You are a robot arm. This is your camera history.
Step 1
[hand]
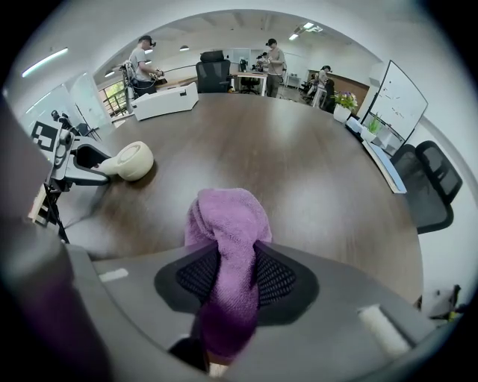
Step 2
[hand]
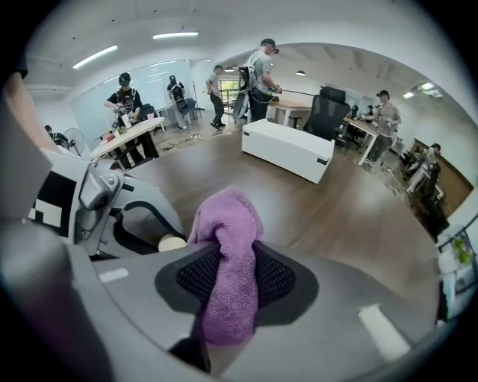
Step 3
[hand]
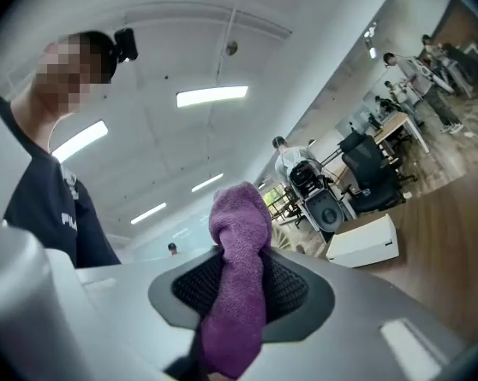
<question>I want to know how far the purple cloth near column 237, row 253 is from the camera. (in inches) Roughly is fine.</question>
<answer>3</answer>
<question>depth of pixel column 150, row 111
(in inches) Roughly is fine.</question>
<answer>82</answer>
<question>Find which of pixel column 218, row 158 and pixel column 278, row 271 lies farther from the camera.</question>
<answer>pixel column 218, row 158</answer>
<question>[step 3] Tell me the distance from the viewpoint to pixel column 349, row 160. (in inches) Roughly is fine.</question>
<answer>55</answer>
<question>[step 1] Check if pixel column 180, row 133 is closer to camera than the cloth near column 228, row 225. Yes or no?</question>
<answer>no</answer>
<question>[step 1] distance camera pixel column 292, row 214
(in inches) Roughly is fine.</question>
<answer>6</answer>
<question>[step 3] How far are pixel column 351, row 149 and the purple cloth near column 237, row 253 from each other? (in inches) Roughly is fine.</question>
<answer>79</answer>
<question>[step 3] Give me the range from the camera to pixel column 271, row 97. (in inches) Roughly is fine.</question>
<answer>110</answer>
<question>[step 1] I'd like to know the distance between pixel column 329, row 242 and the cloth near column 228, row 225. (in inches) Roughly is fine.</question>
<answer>5</answer>
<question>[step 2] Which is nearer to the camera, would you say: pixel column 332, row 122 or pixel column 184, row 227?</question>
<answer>pixel column 184, row 227</answer>
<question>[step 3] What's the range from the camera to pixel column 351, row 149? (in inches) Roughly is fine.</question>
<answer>52</answer>
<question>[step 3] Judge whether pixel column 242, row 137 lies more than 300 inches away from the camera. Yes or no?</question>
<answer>no</answer>
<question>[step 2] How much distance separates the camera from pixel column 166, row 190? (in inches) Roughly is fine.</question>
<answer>10</answer>
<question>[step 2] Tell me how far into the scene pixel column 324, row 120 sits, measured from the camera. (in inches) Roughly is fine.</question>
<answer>45</answer>
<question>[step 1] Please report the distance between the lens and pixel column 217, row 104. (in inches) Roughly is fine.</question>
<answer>15</answer>
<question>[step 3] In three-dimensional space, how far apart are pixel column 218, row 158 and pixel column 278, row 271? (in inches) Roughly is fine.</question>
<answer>212</answer>
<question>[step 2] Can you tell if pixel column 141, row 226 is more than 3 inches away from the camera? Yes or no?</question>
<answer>yes</answer>
